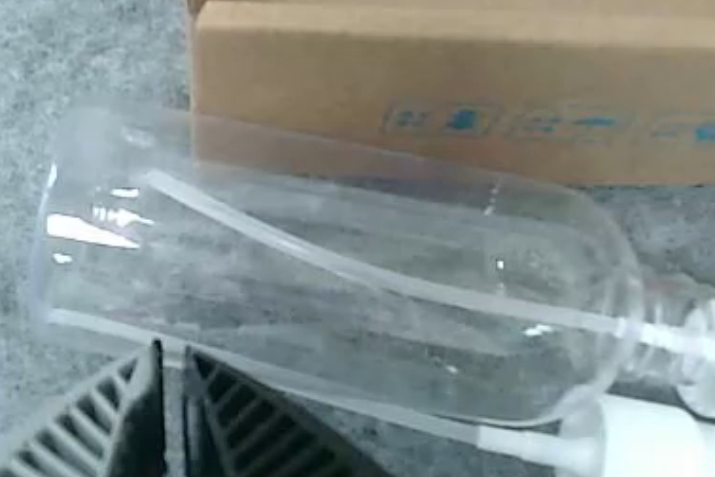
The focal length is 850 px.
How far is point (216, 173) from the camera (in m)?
0.156
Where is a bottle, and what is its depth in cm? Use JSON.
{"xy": [356, 275], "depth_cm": 15.4}
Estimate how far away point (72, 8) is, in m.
0.183
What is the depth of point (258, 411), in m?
0.120
